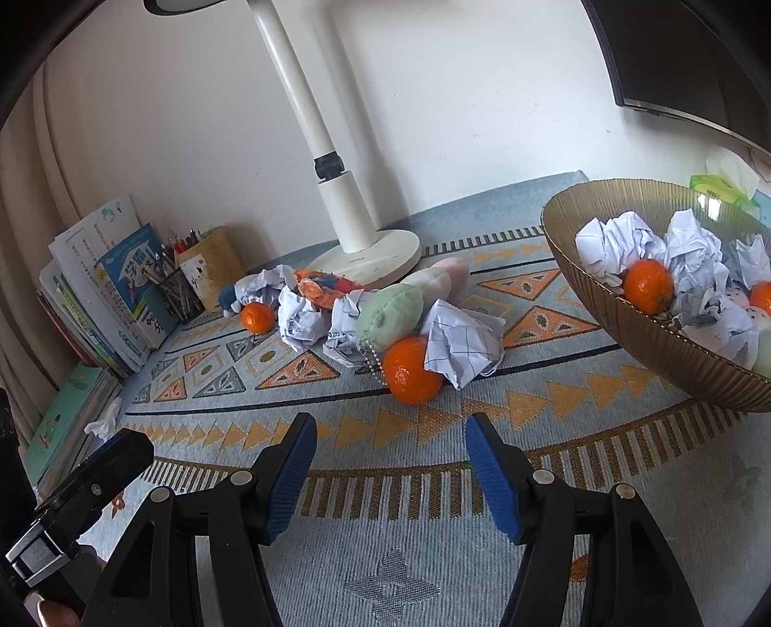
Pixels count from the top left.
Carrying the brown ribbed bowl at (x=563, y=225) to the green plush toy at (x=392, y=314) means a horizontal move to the left in the frame.
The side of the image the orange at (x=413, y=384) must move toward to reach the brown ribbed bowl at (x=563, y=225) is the right.
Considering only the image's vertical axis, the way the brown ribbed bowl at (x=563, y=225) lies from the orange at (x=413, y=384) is up.
